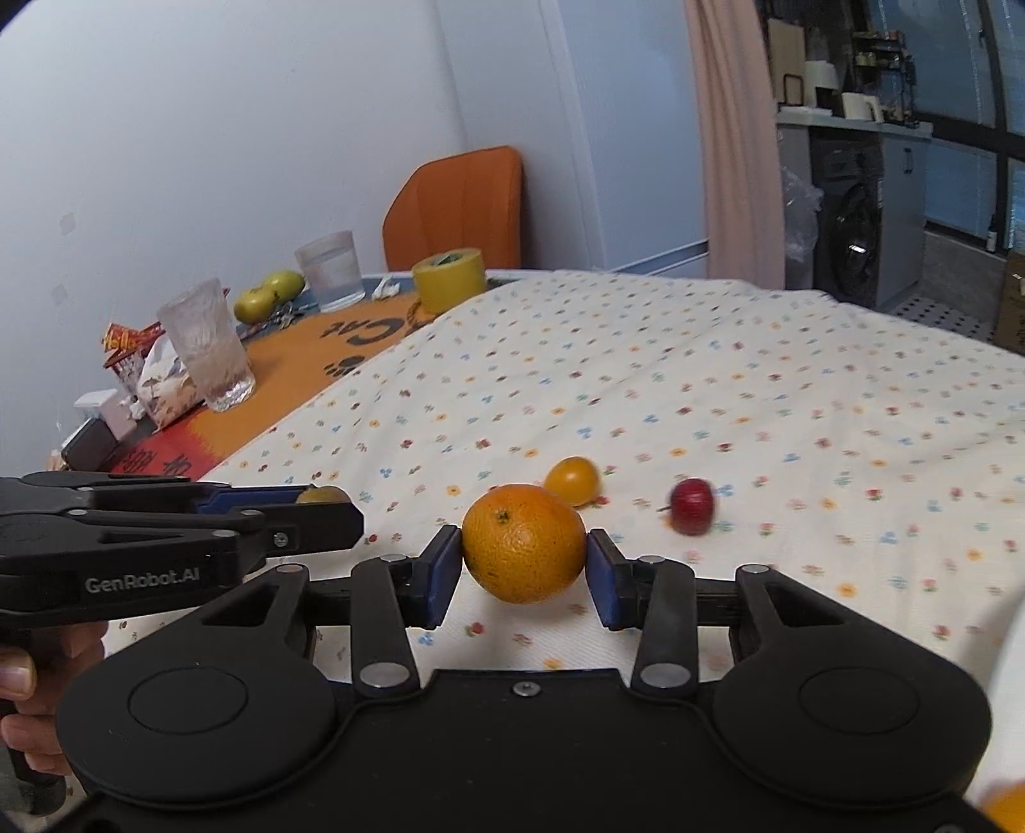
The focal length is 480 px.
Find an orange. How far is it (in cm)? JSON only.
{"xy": [523, 542], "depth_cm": 13.0}
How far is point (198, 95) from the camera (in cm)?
77.5
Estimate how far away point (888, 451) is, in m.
0.210
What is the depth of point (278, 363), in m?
0.503
